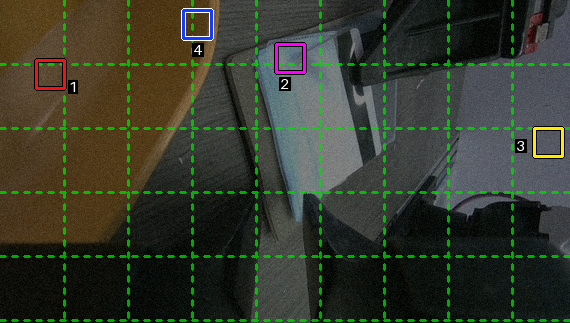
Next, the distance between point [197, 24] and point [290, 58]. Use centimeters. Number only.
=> 8.7
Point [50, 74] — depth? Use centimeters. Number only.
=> 7.7
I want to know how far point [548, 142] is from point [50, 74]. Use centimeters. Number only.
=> 71.2
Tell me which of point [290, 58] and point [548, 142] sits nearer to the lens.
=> point [290, 58]
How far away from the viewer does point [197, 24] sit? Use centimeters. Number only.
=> 6.3
